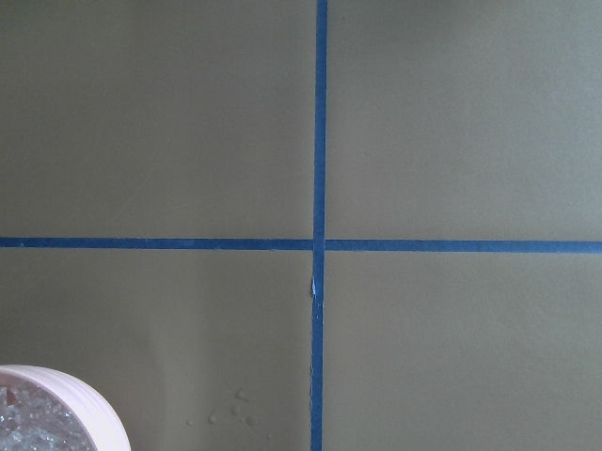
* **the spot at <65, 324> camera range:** 41.1cm
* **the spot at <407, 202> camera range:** 38.5cm
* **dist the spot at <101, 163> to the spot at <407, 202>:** 29.3cm
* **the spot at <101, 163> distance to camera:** 42.1cm
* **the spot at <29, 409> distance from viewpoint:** 36.5cm
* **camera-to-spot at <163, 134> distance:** 41.6cm
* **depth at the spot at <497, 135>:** 38.1cm
